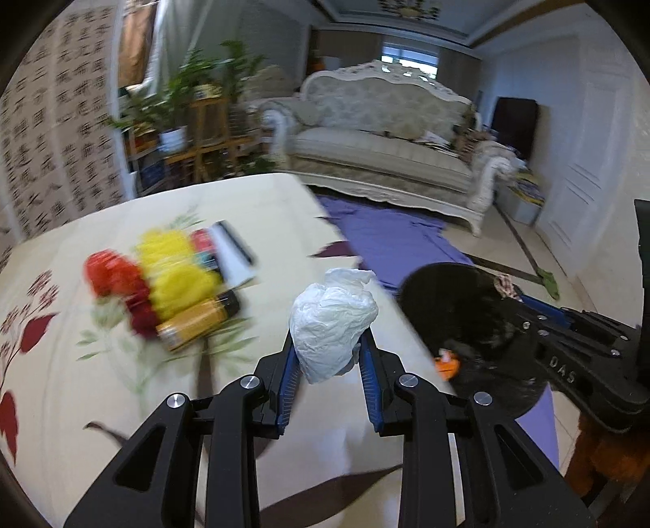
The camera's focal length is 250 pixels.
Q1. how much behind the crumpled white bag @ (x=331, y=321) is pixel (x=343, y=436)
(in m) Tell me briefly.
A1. Roughly 0.029 m farther from the camera.

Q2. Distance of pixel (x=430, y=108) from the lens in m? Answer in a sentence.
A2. Its depth is about 1.657 m.

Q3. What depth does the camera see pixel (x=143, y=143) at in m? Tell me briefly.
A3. Looks like 1.009 m.

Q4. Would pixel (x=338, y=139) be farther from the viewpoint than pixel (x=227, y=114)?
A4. Yes

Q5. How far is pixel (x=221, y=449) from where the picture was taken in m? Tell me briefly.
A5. About 0.047 m.

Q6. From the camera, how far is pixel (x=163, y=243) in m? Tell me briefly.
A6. 0.161 m or so.

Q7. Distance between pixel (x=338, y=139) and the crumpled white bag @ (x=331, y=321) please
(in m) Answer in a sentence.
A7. It comes to 1.635 m.

